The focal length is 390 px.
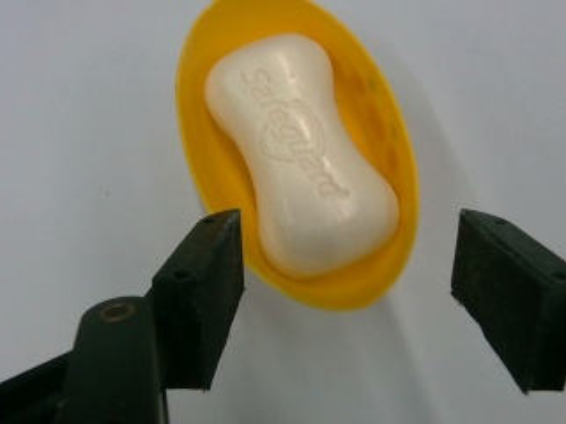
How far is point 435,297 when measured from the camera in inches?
6.65

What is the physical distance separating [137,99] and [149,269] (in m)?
0.088

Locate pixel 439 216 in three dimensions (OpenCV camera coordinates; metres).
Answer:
(0.075, 0.002, 0.178)

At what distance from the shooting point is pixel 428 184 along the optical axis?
182 mm

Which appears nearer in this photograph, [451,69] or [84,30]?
[451,69]

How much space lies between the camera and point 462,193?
18.0cm

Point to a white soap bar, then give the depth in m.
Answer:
(308, 151), 0.144 m

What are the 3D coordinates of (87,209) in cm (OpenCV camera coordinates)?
(-9.2, -0.1, 19.1)

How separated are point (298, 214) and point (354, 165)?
29mm

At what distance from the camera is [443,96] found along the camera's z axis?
0.193 metres

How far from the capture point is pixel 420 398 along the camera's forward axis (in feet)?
0.523

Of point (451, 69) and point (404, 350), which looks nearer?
point (404, 350)

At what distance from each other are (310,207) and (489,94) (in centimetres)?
12.6

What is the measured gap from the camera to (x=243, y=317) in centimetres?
17.4

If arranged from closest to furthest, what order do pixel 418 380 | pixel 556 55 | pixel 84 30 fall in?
pixel 418 380 → pixel 556 55 → pixel 84 30

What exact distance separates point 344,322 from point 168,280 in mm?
116

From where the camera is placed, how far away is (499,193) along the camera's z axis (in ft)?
0.585

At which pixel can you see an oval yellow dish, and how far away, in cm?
(220, 177), 16.3 cm

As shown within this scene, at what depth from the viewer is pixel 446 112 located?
19.1 cm
